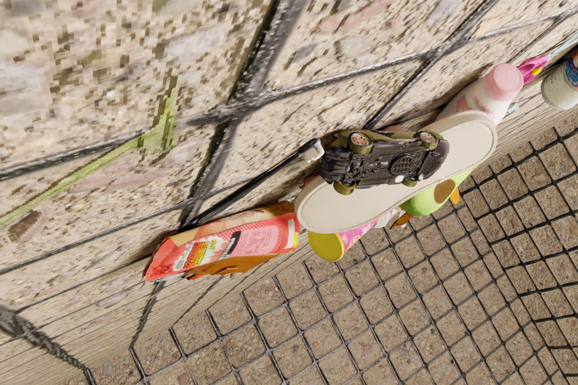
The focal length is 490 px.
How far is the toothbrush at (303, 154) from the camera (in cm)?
52.3
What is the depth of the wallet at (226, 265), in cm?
83.8
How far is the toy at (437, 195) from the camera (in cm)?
86.8
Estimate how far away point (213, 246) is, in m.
0.60
